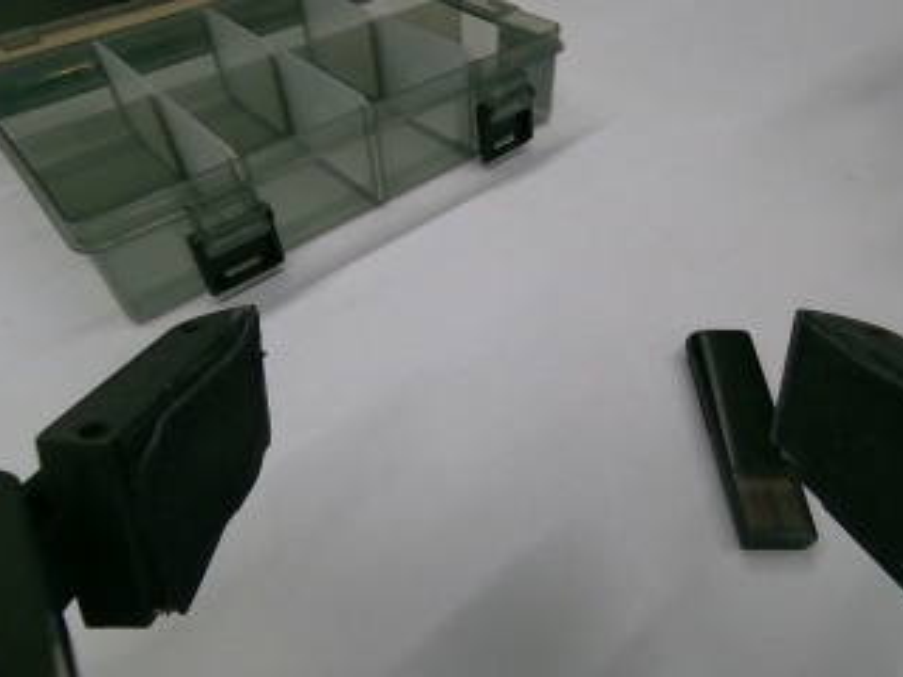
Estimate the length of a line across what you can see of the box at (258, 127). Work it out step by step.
Physical span ≈ 19.3 cm
Endpoints: (31, 190), (559, 46)
Span in pixels = sqrt((559 - 31)^2 + (190 - 46)^2) = 547 px
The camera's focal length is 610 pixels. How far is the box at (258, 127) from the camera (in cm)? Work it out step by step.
Depth = focal length * physical span / span in pixels = 610 * 19.3 / 547 = 21.5 cm
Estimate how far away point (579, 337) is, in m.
0.19
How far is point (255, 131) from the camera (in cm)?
26.6
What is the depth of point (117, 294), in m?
0.18
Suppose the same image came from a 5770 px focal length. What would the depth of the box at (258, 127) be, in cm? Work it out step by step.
Depth = focal length * physical span / span in pixels = 5770 * 19.3 / 547 = 203.6 cm
